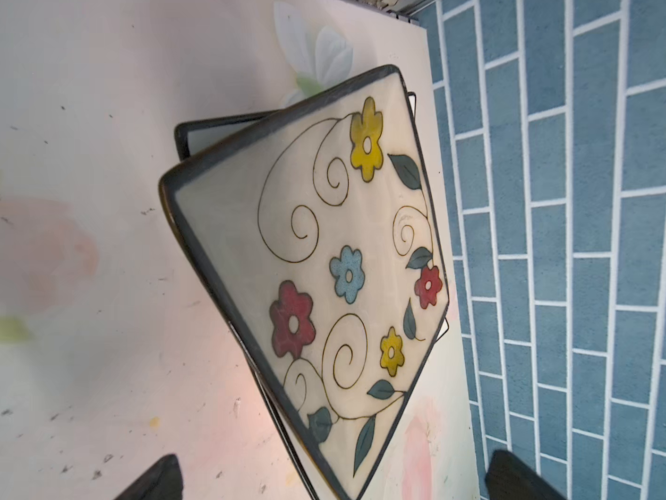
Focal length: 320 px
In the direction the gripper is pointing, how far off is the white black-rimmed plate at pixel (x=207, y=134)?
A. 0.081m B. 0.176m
A
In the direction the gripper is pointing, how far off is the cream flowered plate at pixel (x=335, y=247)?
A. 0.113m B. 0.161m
A
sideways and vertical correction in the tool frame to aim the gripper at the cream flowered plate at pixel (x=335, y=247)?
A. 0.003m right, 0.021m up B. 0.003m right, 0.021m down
A
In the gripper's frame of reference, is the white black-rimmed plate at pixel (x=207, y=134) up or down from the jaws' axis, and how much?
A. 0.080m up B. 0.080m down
A
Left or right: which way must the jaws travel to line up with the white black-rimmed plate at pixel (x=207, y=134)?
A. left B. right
A
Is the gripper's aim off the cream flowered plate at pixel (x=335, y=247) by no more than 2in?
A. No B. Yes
B
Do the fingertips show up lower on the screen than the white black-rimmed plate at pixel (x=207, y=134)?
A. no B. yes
B
